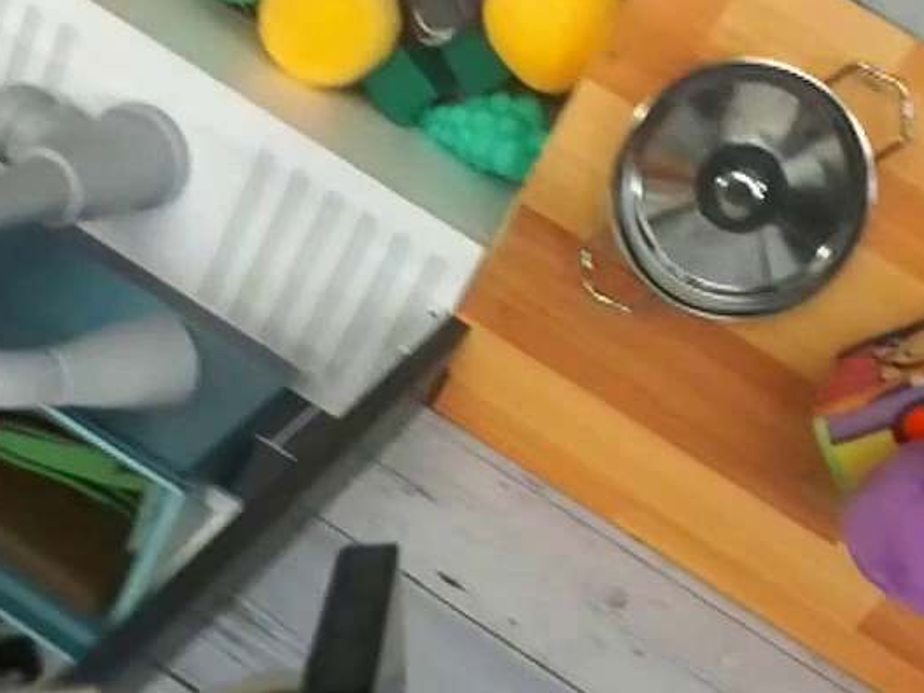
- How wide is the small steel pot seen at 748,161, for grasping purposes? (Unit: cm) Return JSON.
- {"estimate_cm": 10.1}
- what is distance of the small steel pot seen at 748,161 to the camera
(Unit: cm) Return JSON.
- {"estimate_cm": 50.8}
